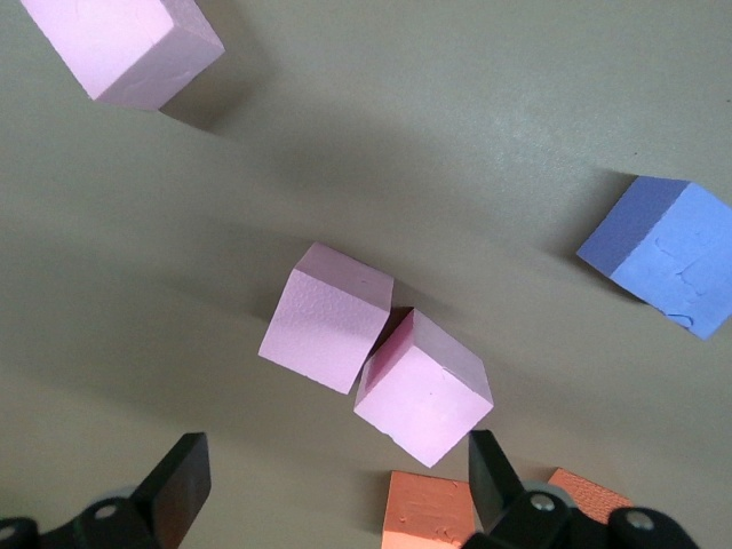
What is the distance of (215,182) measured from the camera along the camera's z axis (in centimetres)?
30.0

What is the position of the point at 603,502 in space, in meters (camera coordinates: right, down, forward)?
(0.173, 0.167, 0.323)

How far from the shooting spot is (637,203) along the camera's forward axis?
0.246m

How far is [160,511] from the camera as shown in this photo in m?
0.115

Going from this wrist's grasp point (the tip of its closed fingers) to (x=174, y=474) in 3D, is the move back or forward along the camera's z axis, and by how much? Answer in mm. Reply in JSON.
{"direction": "back", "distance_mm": 42}

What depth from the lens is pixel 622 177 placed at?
26.6 cm

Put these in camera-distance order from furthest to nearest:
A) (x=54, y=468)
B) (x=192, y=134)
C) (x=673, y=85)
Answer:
(x=54, y=468) → (x=192, y=134) → (x=673, y=85)

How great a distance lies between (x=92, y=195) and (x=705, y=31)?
15.61 inches

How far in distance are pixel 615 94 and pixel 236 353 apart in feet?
1.003

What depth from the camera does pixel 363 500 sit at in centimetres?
36.0

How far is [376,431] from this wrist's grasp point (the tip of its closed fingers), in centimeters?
18.7

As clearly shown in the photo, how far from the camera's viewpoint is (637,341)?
293mm

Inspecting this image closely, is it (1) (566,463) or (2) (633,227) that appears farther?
(1) (566,463)

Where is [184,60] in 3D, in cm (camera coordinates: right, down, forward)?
(-10.6, -12.4, 25.2)

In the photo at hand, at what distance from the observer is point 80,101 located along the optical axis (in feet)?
0.972

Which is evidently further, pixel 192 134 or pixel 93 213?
pixel 93 213

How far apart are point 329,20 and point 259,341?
0.726 feet

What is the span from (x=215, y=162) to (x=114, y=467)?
287 millimetres

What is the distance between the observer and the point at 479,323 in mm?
304

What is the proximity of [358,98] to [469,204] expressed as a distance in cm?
9.6

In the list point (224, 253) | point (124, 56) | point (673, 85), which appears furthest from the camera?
point (224, 253)

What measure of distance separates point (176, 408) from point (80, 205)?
0.567ft

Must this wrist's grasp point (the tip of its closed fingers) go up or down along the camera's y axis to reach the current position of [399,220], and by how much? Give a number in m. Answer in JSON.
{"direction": "up", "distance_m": 0.097}

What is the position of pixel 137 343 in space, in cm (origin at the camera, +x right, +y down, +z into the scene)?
(-18.1, 5.3, 34.6)

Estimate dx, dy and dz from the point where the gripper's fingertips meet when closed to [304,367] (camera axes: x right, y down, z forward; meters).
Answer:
(-0.026, -0.006, 0.096)

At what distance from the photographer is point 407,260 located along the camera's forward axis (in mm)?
298

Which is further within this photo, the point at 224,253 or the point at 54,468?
the point at 54,468
